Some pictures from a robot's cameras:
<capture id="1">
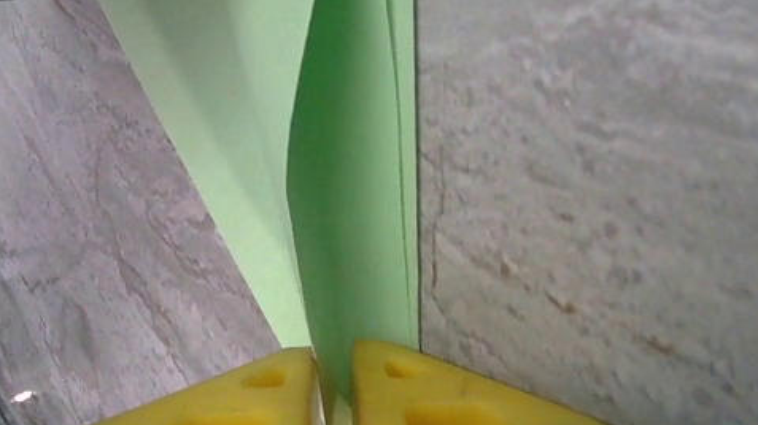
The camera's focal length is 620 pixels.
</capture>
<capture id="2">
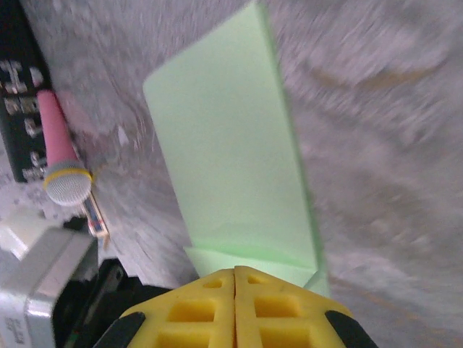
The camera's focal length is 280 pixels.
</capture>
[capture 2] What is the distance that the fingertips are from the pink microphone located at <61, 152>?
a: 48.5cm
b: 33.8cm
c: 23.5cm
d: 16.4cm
b: 33.8cm
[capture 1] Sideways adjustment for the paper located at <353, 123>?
right 0.2cm
